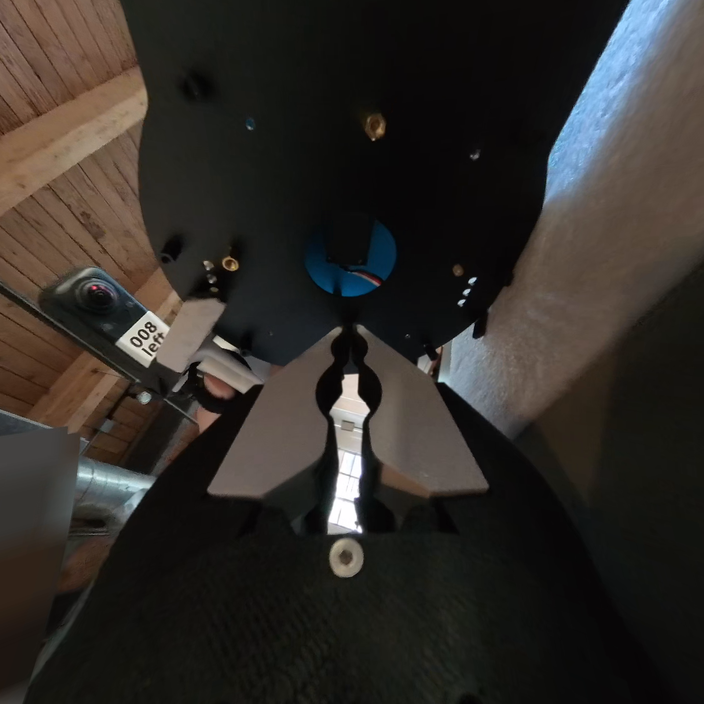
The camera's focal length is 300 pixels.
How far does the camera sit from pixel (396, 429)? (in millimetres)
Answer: roughly 79mm
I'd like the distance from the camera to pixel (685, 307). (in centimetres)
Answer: roughly 5.2cm
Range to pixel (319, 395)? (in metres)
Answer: roughly 0.096m
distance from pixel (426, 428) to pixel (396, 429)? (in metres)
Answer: roughly 0.008m
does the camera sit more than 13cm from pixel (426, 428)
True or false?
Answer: false
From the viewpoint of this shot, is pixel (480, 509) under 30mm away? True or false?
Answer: false
